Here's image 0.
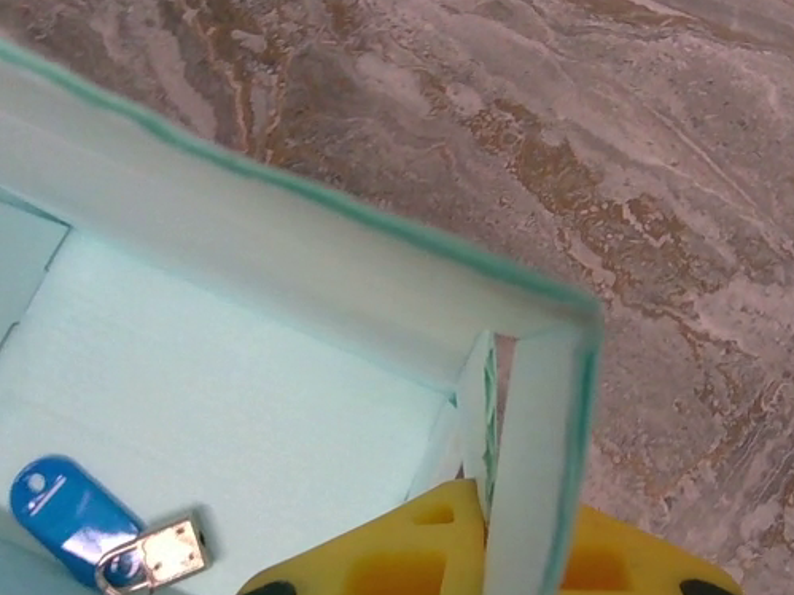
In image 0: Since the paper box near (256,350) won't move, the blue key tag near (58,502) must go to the right in the image to meet it.
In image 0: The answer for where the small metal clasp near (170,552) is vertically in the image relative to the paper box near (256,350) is down.
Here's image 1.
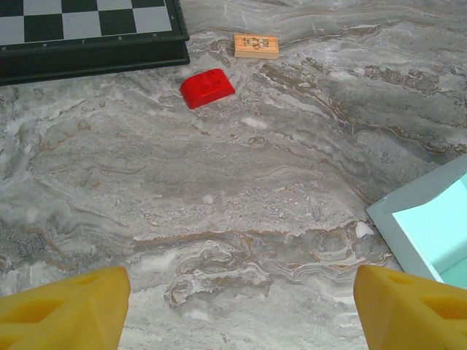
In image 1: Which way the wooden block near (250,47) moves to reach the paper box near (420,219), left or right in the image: right.
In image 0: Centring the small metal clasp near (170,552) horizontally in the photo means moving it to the right.
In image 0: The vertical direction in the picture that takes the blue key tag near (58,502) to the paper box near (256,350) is up.
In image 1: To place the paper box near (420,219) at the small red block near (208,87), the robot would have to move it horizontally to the left in the image.
